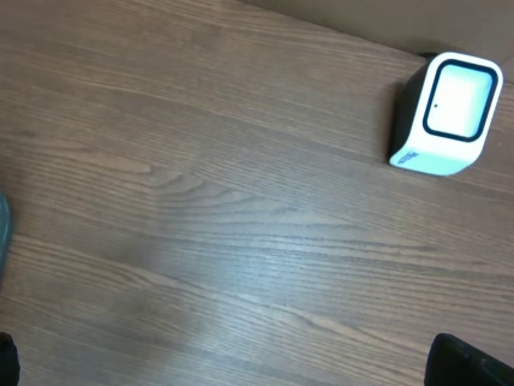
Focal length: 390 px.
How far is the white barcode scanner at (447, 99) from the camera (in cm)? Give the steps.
Physical span ~ 13.6 cm
Opposite edges: (425, 172), (461, 54)
Span in pixels = sqrt((461 - 425)**2 + (172 - 54)**2) = 123 px
Depth = focal length * physical span / span in pixels = 390 * 13.6 / 123 = 43.1 cm
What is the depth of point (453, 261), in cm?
49.1
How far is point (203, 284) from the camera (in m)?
0.461
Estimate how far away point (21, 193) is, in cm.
46.0
